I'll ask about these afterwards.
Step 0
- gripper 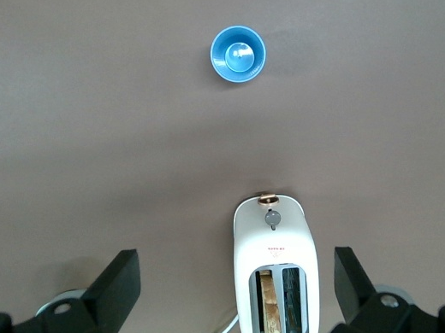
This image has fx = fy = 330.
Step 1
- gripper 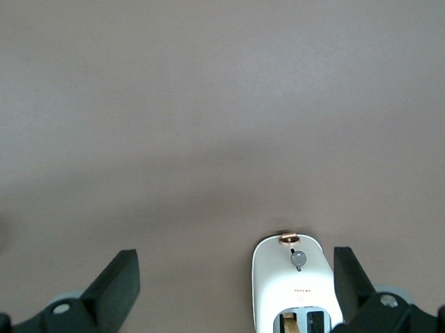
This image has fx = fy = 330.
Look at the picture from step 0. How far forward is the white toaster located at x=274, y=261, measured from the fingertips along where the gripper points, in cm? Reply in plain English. Something like 30.7 cm.
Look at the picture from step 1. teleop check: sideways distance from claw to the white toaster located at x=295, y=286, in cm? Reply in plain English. Roughly 6.8 cm right.
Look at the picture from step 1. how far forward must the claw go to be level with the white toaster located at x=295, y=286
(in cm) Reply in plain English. Something like 29.8 cm.
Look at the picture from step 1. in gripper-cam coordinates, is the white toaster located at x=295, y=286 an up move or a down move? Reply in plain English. Needs to go down.
